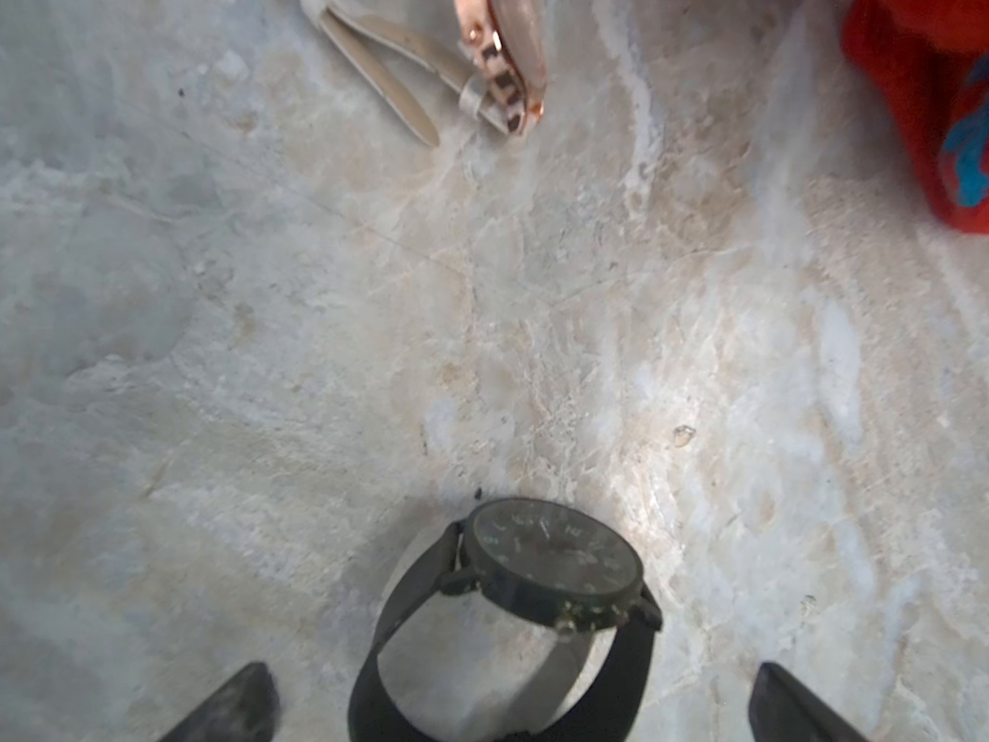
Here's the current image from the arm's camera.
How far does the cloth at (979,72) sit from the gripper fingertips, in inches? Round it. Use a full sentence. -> The Euclidean distance from the gripper fingertips to the cloth at (979,72) is 6 inches.
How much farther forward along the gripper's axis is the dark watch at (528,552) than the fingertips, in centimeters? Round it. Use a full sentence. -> The remaining forward travel before the fingers are even with the dark watch at (528,552) is 2 centimeters.
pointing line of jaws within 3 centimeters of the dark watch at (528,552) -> yes
